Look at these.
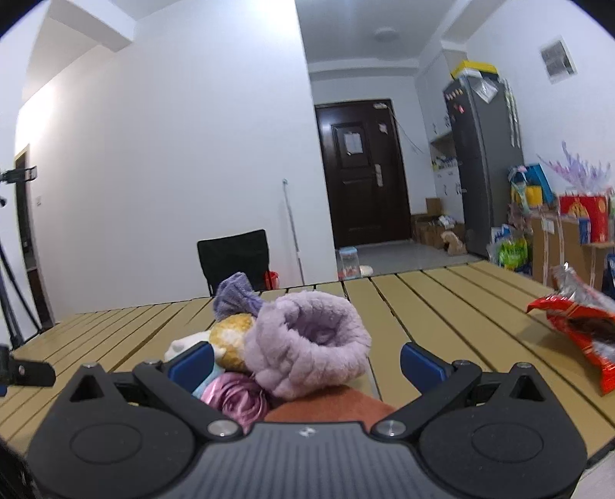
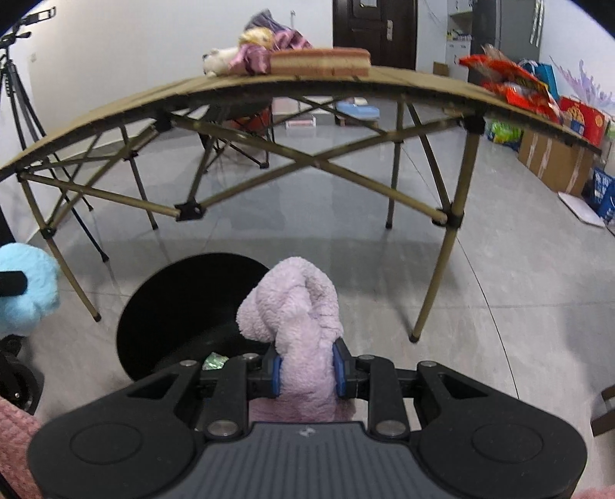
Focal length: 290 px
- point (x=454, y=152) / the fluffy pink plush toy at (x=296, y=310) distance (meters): 1.80
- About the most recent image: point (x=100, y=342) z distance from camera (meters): 0.58
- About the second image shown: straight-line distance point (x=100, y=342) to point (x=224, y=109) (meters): 0.64
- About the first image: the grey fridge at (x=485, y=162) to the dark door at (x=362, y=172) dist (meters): 1.99
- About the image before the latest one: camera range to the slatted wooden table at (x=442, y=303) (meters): 0.40
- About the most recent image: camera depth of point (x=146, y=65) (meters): 1.35
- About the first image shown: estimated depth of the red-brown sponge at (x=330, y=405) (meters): 0.18
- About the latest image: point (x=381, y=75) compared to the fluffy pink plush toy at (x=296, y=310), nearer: fluffy pink plush toy at (x=296, y=310)
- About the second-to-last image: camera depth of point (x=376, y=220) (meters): 3.91
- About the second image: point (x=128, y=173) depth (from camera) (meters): 1.39
